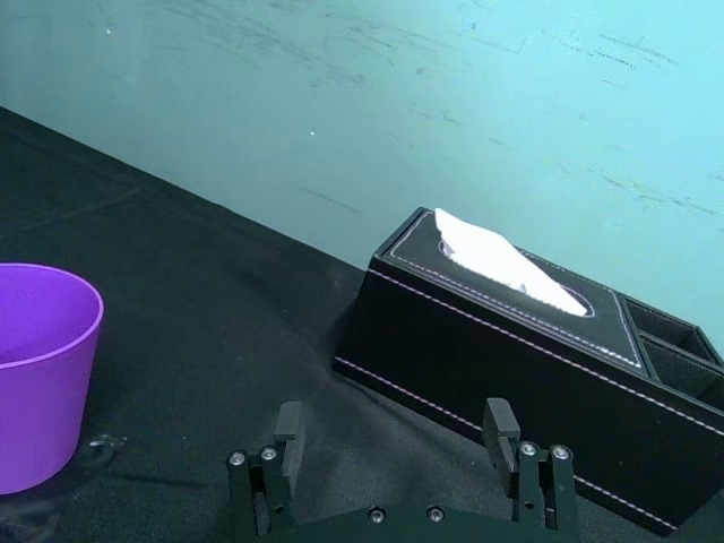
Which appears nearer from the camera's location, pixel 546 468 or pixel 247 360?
pixel 546 468

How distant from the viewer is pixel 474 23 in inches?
22.24

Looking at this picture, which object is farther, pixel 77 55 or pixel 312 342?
pixel 77 55

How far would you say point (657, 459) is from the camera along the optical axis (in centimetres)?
25.6

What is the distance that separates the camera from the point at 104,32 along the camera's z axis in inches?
29.52

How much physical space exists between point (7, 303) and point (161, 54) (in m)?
0.681

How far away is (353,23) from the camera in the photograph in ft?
2.010

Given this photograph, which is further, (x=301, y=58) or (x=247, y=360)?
(x=301, y=58)

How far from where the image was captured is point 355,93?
646 mm

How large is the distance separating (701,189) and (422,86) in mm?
379

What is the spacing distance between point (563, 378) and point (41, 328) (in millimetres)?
273

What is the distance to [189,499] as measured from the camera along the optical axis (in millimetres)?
208

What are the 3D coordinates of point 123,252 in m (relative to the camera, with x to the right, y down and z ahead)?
(-0.194, -0.021, 0.354)

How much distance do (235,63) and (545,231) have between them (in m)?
0.534

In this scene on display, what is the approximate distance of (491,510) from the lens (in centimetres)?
25.2

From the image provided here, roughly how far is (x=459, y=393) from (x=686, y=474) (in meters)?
0.134

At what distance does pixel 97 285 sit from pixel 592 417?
13.21 inches

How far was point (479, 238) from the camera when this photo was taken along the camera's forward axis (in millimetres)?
310

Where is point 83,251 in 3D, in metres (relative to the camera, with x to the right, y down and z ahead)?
(-0.218, -0.021, 0.339)

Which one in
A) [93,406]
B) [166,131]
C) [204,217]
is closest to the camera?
[93,406]

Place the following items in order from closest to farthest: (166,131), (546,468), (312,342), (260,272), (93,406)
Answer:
(546,468)
(93,406)
(312,342)
(260,272)
(166,131)

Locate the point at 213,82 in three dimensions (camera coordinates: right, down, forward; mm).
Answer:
(-248, -318, 715)

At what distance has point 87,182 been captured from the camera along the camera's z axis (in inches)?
16.96
